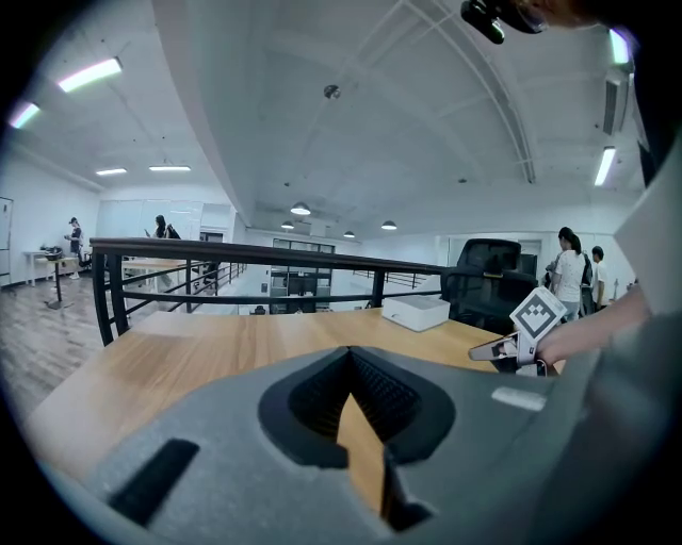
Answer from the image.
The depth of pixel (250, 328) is 0.45m.
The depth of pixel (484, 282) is 0.67m.
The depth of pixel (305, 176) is 3.97m.
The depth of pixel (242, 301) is 0.65m.
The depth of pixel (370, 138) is 2.70m.
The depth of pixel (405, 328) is 0.58m.
